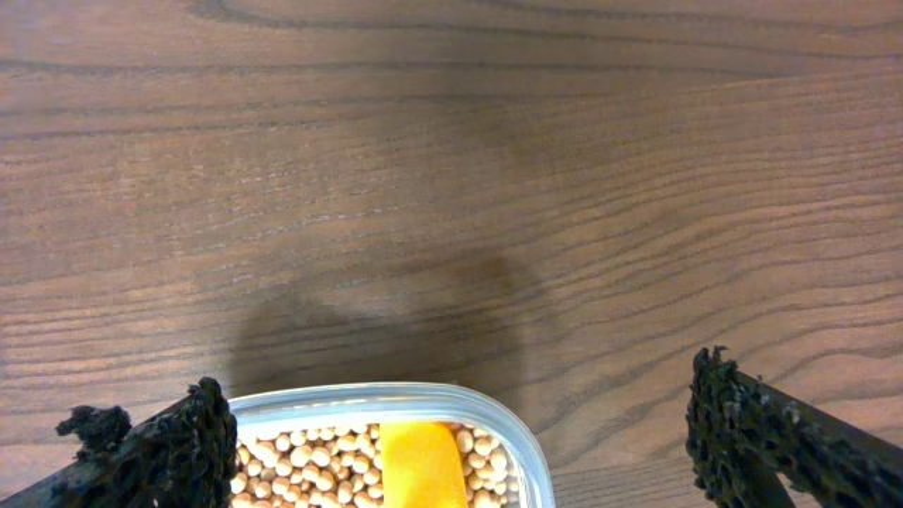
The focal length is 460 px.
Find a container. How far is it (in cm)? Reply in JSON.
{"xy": [368, 402], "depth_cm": 16.2}
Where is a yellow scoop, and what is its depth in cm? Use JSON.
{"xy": [421, 459], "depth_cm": 17.1}
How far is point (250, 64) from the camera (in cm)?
23.0
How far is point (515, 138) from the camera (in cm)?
23.8
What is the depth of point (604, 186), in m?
0.241
